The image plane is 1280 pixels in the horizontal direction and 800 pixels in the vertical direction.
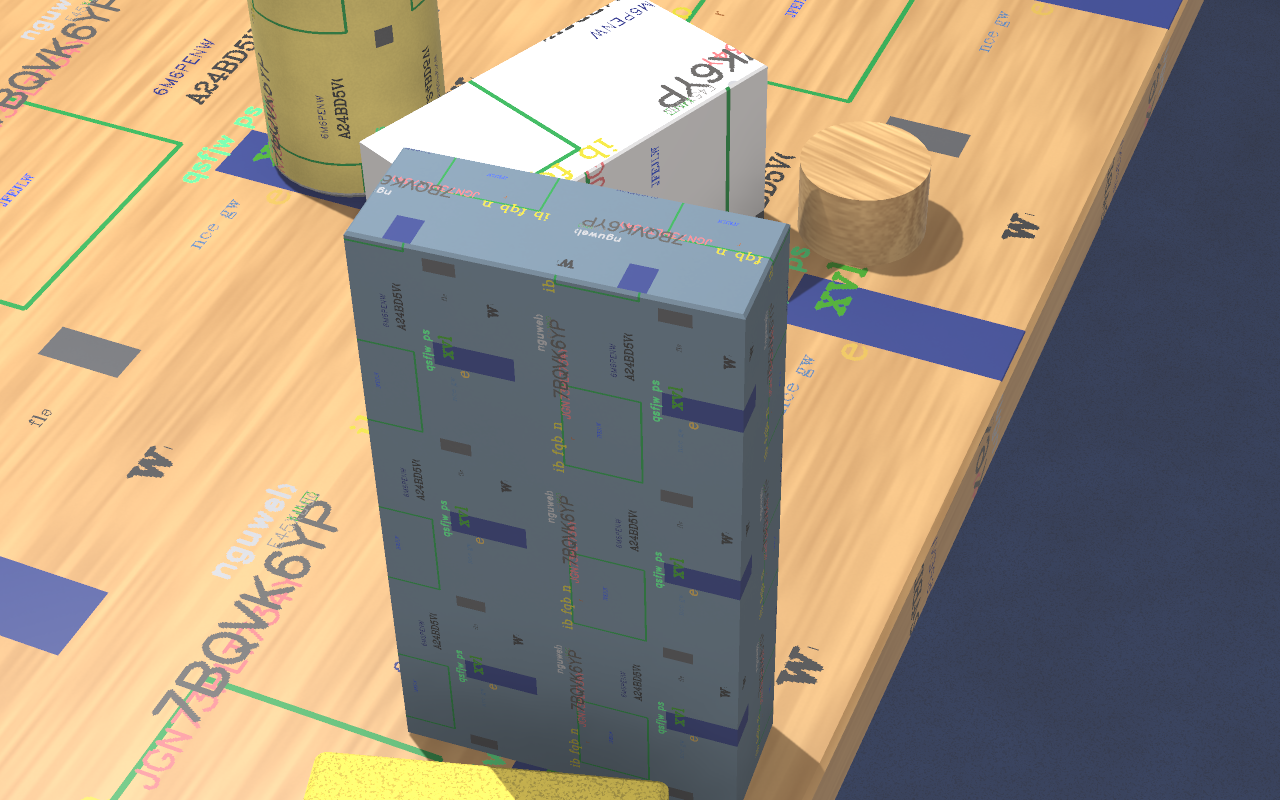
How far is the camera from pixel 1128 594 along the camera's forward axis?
1.62 meters

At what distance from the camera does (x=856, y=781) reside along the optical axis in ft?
4.96

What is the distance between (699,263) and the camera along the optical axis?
53.6 cm

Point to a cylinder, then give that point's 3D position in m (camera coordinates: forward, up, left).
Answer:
(863, 193), at (0.803, 0.070, -0.076)

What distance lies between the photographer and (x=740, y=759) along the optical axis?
63.3cm

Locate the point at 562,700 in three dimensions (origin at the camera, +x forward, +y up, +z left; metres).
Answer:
(0.636, -0.081, 0.021)

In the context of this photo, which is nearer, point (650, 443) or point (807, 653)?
point (650, 443)

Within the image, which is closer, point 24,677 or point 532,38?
point 24,677

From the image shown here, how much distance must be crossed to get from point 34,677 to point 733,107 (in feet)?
0.95

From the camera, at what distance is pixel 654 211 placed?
1.804 feet

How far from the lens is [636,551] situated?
1.923 ft

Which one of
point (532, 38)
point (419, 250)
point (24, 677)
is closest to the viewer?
point (419, 250)

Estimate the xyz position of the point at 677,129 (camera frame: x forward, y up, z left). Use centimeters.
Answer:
(76.4, 8.8, -1.2)

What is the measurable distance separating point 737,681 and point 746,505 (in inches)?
2.40

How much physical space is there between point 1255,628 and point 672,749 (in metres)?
1.05

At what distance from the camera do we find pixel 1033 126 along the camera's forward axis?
878mm

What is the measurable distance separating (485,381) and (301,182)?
0.31 m

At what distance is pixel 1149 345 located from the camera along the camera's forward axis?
71.39 inches
